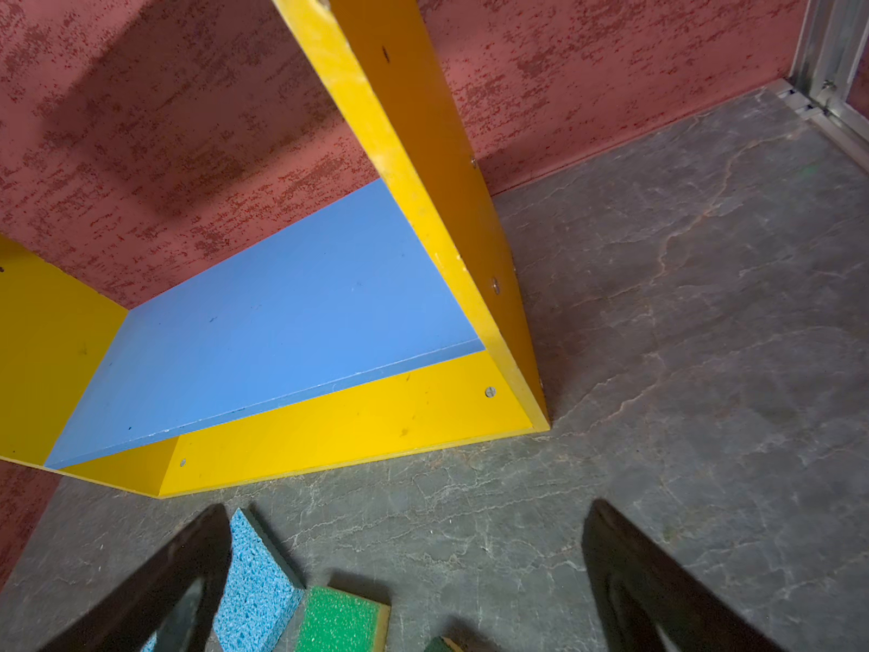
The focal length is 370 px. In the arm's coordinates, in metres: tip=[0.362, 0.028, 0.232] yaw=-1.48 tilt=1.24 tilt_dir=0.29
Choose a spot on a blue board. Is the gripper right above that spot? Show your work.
Blue board: at (329, 311)
Spot straight below the gripper: (561, 605)
Gap right in the picture ≈ -0.097 m
Gap up in the picture ≈ 0.166 m
Picture right, in the arm's axes = (cos(yaw), sin(yaw)) = (cos(-1.48), sin(-1.48)) = (0.091, -0.996)
Picture up, in the arm's axes = (-sin(yaw), cos(yaw)) = (0.996, 0.091)
Move = gap right × picture right + gap up × picture up = -0.097 × (0.091, -0.996) + 0.166 × (0.996, 0.091) = (0.157, 0.112) m
New position = tip + move = (0.362, 0.028) + (0.157, 0.112) = (0.519, 0.140) m
Distance to move = √(0.157² + 0.112²) = 0.193 m
Lined up (within 0.02 m)? 0.193 ≥ 0.02, so no
